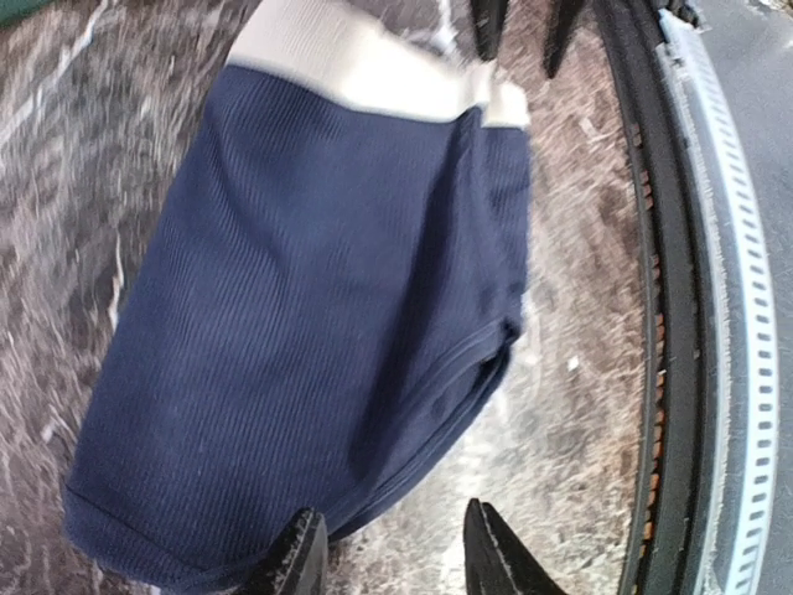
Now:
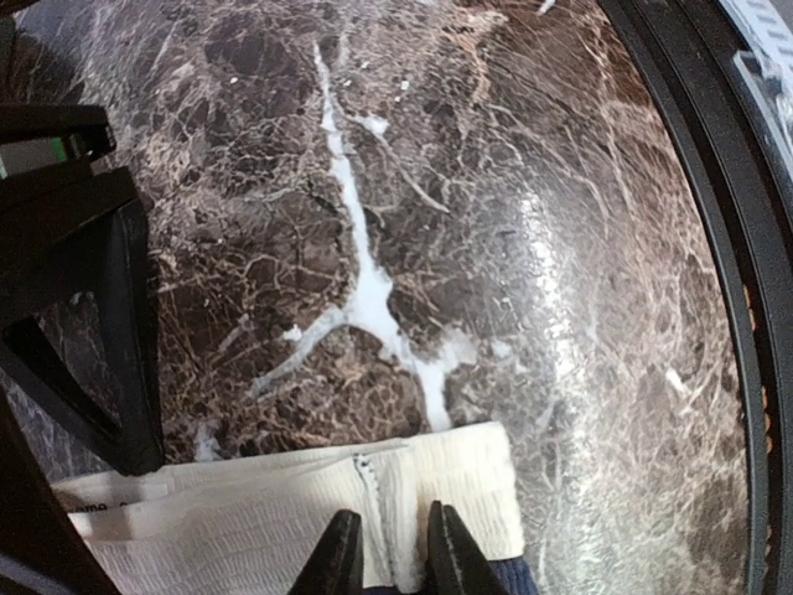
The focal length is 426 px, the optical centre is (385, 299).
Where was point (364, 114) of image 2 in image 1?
out of view
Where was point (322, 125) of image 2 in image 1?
out of view
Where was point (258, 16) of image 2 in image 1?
out of view
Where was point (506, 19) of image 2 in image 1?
out of view
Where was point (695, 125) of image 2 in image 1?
[620, 55]
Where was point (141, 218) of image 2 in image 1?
moved
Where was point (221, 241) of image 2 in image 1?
out of view
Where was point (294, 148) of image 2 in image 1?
out of view
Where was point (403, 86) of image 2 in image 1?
out of view
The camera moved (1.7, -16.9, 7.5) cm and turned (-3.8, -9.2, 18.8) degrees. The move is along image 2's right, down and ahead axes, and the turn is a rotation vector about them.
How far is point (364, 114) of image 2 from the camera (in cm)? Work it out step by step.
Same point in image 1: out of view, so can't triangulate
Depth ≈ 12.9 cm
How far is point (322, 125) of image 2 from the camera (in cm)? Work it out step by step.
Same point in image 1: out of view, so can't triangulate
Depth ≈ 13.0 cm
